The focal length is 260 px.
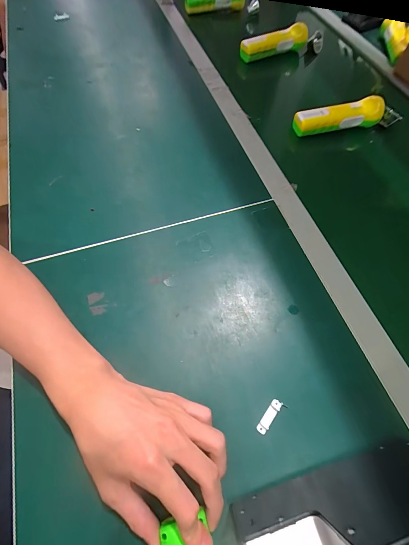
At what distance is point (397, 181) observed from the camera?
633 millimetres

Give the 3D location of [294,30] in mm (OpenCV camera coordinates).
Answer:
(217, -586, 630)

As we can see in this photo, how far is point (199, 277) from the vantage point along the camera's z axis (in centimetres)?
35.7

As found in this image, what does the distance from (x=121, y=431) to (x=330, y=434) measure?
0.21 metres

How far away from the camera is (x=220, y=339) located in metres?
0.32

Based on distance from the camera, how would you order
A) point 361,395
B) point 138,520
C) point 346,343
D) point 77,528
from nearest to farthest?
point 138,520 → point 77,528 → point 361,395 → point 346,343

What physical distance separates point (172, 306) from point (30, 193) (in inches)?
13.91

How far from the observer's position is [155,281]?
352 mm

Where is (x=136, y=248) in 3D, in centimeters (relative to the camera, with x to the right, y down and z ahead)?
(-9.7, -3.4, 37.5)

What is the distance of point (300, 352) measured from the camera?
31.7 centimetres

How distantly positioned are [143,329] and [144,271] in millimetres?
81

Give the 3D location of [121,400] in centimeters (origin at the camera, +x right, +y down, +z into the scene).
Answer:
(-7.7, 11.8, 24.1)

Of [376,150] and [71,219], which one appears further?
[376,150]

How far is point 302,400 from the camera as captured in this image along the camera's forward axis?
11.42 inches

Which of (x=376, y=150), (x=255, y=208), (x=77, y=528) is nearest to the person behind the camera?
(x=77, y=528)

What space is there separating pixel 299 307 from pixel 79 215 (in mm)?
418

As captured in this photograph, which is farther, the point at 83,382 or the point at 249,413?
the point at 249,413

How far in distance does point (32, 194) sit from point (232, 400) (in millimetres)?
476

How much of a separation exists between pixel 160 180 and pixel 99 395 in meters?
0.34

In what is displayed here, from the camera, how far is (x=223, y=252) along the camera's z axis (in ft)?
1.23

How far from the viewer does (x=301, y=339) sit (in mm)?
324

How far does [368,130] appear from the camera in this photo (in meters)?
0.55

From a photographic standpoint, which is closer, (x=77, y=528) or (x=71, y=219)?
(x=77, y=528)
